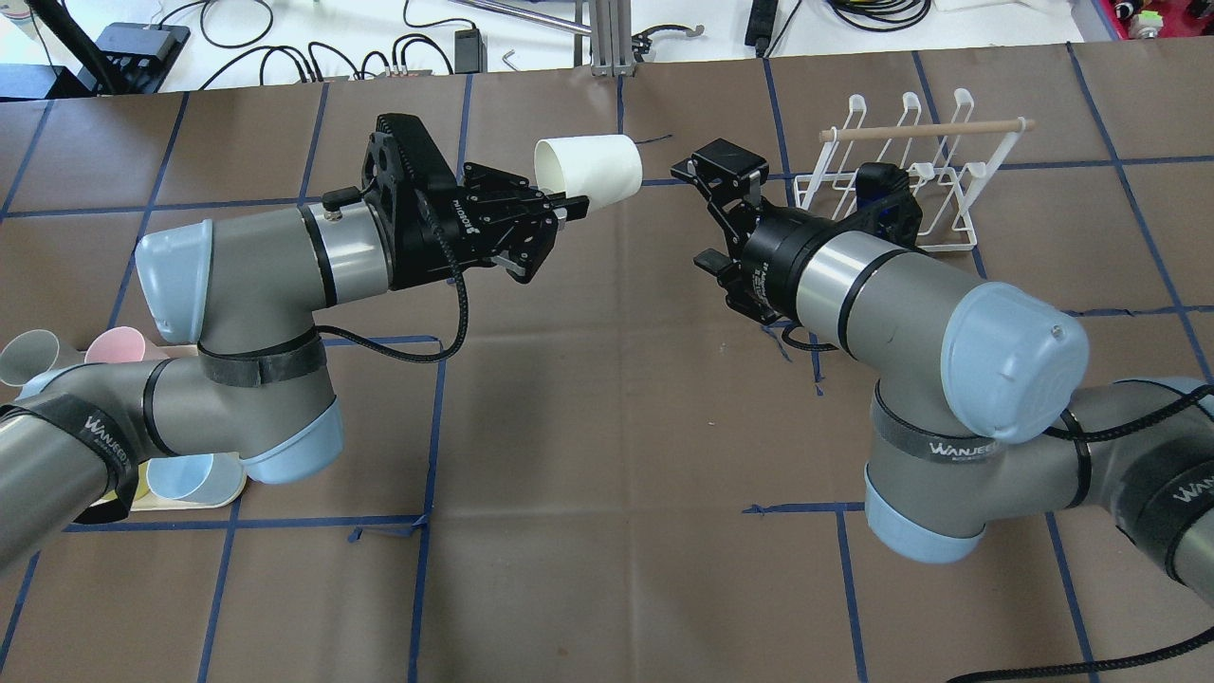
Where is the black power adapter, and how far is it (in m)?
(470, 49), 1.208 m
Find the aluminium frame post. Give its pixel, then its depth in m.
(611, 20), 0.970 m
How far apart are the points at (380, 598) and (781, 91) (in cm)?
91.2
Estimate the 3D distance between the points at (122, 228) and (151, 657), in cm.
62.7
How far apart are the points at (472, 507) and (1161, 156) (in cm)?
107.8
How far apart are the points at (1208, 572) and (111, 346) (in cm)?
107.6
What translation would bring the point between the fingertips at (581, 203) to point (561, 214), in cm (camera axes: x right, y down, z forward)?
-1.6, 1.7, -3.6
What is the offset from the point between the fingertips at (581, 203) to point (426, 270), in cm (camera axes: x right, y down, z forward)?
-11.4, 7.0, -9.2
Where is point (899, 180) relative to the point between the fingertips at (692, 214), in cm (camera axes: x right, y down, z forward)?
13.1, -0.1, -12.3
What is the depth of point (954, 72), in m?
1.038
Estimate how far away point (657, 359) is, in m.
0.865
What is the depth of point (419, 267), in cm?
50.1
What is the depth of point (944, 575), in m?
0.741
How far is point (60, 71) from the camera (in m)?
1.196
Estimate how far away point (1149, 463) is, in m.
0.379
